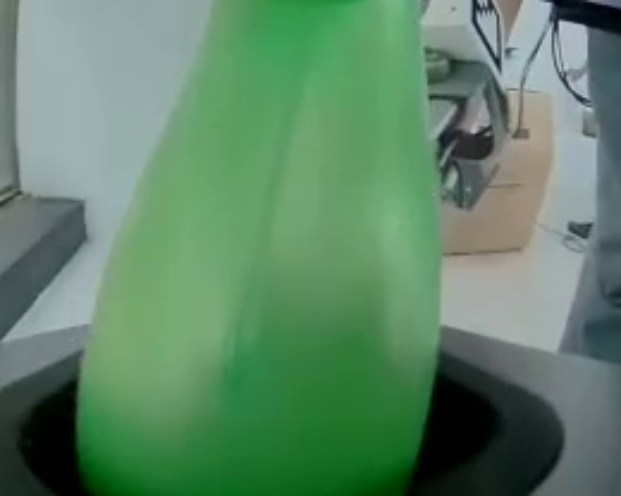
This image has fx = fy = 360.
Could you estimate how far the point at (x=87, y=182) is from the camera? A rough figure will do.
roughly 0.32 meters

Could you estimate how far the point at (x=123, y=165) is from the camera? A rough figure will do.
roughly 0.32 meters

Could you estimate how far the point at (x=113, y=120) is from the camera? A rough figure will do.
roughly 0.30 meters

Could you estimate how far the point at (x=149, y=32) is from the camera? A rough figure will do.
roughly 0.27 meters

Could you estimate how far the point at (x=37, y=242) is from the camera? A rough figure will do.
roughly 0.24 meters

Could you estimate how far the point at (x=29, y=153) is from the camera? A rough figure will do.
roughly 0.29 meters

